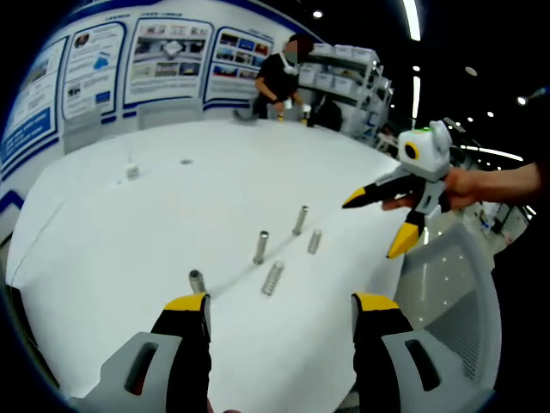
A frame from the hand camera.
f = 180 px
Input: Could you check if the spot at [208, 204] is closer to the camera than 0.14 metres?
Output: no
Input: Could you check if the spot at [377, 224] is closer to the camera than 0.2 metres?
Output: no
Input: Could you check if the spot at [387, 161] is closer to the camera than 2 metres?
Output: yes
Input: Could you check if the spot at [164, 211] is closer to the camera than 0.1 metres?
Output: no
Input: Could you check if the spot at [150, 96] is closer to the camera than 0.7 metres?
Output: no
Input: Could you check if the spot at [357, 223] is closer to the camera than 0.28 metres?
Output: no
